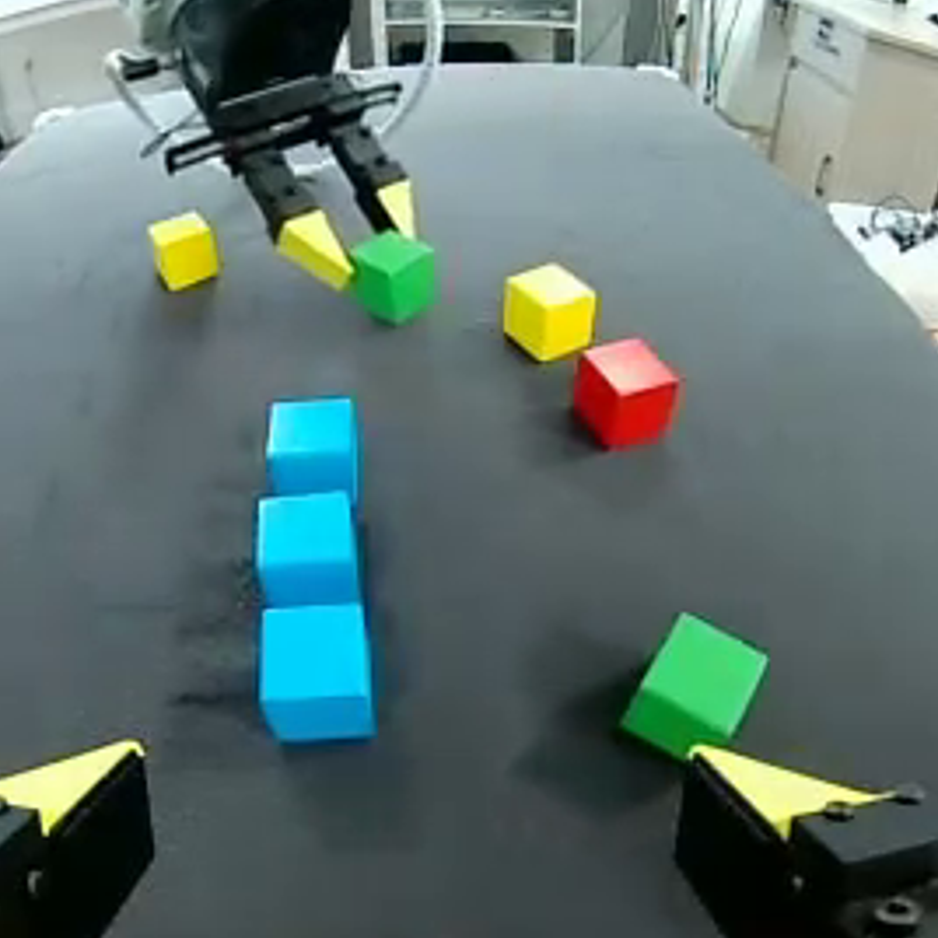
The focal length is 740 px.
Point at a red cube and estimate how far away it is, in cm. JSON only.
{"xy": [624, 386], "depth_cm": 27.8}
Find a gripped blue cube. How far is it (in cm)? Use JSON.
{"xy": [313, 645], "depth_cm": 20.8}
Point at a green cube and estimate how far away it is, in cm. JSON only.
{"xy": [701, 684], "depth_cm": 19.4}
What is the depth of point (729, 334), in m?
0.35
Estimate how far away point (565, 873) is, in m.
0.19
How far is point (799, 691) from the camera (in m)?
0.22
